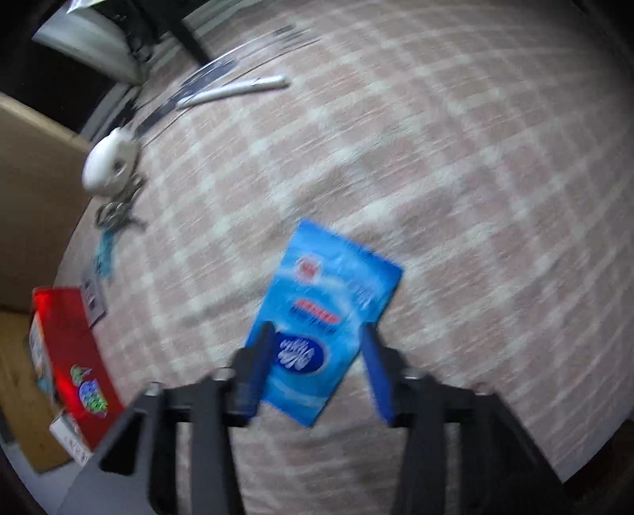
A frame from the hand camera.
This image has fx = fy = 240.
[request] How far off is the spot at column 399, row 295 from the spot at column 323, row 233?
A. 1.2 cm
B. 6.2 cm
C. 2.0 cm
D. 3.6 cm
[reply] B.
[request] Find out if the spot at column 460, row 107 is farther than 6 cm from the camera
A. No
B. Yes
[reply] B.
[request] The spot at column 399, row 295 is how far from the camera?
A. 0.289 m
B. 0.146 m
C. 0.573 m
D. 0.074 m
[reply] B.
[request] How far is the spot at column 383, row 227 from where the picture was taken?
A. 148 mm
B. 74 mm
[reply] A.
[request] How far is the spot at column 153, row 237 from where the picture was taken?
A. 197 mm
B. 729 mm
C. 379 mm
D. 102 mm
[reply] A.
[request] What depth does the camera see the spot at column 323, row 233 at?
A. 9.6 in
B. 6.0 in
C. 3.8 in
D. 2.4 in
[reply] B.
